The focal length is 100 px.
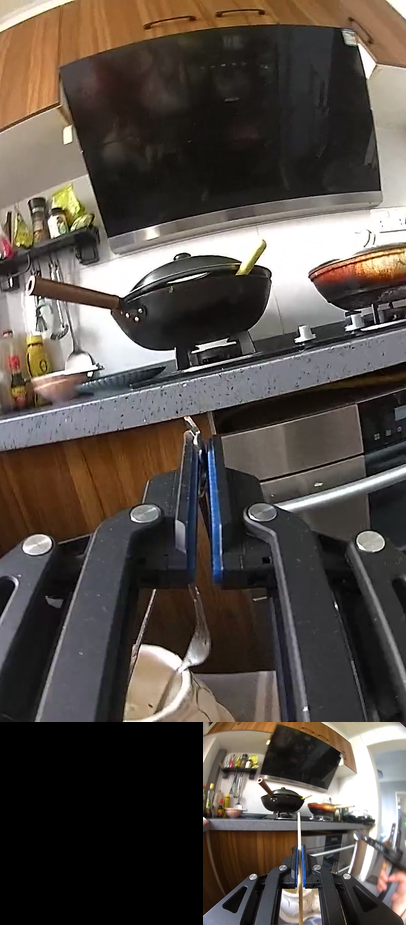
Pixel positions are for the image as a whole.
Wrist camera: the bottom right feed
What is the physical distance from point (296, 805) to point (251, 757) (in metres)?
0.703

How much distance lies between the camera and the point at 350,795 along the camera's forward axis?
129.8 cm

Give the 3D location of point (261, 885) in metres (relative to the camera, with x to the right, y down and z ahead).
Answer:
(-0.034, 0.049, 0.059)

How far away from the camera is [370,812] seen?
3.295 ft

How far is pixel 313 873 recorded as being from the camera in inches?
2.94

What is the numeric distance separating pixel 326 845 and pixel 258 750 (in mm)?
1131

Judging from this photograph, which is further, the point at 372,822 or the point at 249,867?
the point at 372,822

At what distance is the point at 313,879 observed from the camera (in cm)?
6.8

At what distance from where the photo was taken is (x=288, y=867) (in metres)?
0.078

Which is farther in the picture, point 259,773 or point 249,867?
point 259,773

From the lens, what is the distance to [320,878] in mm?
67

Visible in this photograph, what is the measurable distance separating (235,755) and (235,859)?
101.7 centimetres

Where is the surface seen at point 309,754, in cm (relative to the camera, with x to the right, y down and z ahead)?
(6.0, -75.2, 84.8)

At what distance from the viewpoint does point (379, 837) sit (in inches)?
40.40

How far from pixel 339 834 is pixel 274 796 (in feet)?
1.778

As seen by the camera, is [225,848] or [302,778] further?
[302,778]

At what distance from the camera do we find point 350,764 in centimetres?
105.1
